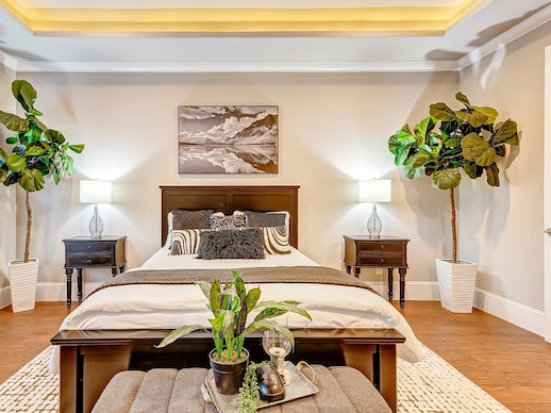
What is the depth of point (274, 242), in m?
3.559
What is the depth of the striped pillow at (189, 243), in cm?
350.4
